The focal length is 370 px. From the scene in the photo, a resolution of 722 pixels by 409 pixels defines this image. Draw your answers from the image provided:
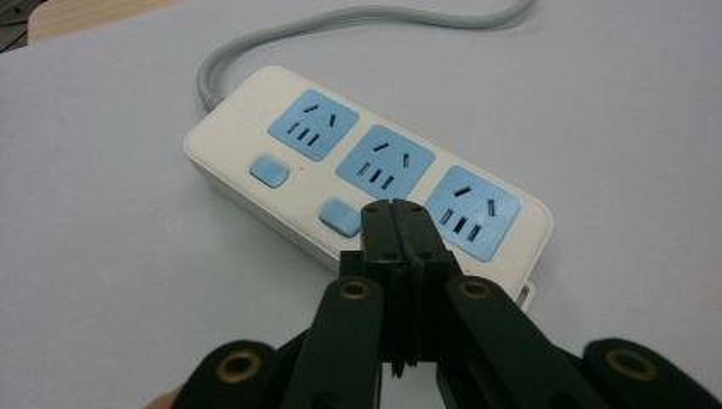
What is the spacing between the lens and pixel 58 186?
20.6cm

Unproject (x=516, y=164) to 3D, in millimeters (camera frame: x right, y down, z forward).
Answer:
(84, -22, 199)

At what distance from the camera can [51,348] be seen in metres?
0.17

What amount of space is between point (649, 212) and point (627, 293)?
4.7cm

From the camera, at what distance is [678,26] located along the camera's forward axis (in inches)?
9.54

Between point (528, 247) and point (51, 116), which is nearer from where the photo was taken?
point (528, 247)

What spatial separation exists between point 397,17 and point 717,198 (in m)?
0.21

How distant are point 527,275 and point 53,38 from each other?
37.5 cm

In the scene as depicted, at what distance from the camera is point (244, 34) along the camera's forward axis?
24.8cm

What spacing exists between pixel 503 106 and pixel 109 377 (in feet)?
0.79

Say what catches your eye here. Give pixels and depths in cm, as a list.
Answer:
- power strip [281,109]: 18.5 cm

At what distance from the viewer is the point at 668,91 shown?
217 mm

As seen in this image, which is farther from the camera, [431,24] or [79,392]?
[431,24]

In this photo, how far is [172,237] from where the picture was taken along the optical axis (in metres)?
0.19

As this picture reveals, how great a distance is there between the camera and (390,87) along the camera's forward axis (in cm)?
22.8

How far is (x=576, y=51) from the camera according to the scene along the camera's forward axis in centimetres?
23.5

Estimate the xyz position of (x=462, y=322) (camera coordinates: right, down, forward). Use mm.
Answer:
(18, 21, 64)

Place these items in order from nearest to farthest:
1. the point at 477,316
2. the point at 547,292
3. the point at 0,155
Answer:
the point at 477,316 → the point at 547,292 → the point at 0,155
